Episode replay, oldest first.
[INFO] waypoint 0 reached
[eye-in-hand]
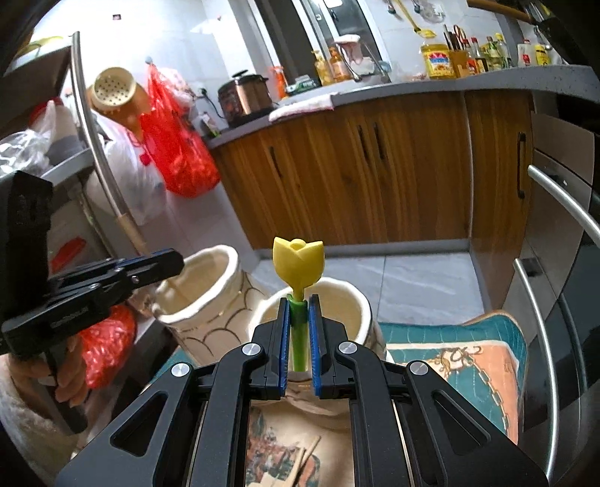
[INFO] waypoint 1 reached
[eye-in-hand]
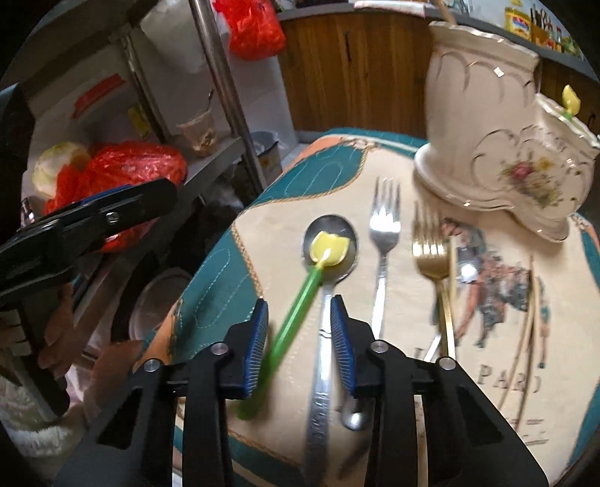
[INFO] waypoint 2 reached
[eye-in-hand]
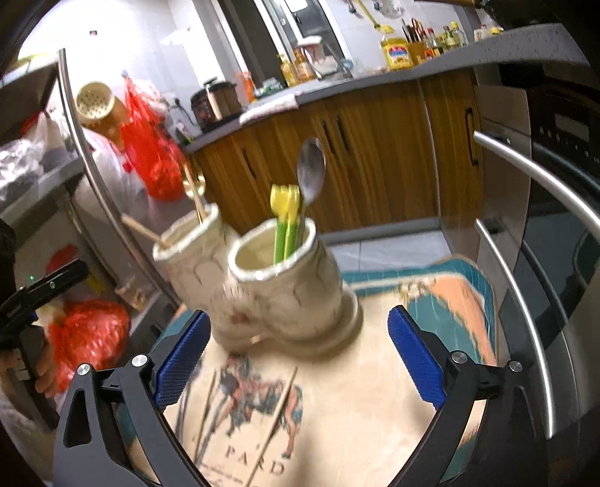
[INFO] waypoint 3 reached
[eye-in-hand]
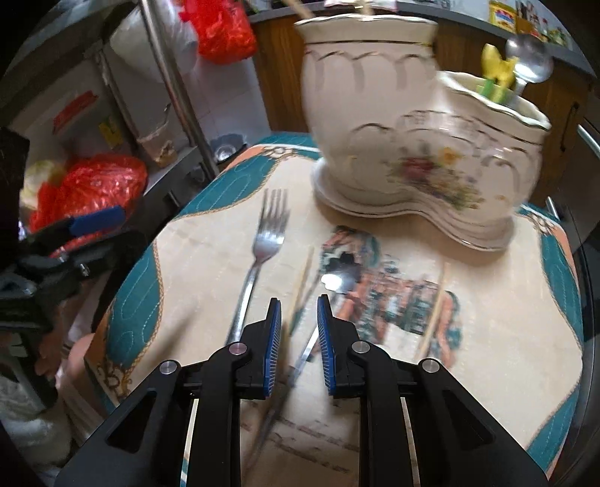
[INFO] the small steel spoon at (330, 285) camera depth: 15.5 cm
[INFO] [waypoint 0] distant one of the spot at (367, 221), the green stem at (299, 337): The spot at (367, 221)
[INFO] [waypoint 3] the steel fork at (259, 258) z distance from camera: 17.7 cm
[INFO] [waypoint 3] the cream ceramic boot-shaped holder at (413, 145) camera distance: 11.0 cm
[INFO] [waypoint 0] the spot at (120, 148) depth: 49.0 cm
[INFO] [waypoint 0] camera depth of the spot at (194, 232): 101.0 cm
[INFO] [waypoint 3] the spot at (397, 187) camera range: 14.4 cm
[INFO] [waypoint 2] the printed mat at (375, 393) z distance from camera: 16.3 cm
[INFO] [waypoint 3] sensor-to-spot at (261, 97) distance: 102.5 cm
